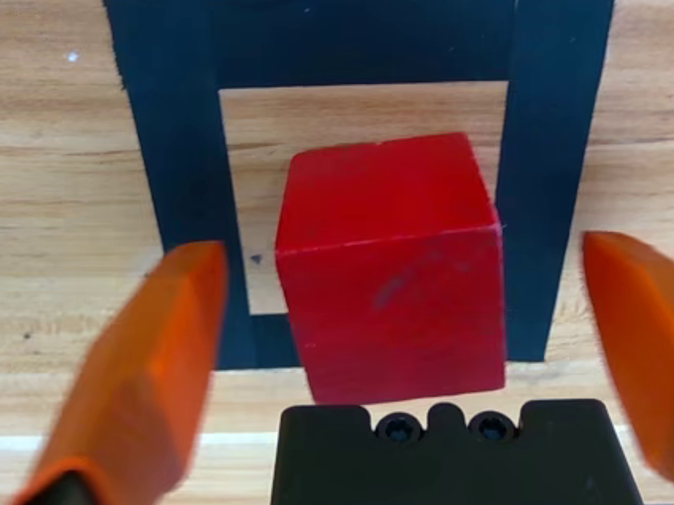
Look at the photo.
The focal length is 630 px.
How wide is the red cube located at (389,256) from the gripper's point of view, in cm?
3.8 cm.

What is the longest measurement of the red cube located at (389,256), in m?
0.054 m.

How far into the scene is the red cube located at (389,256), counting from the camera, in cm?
10.6 cm.

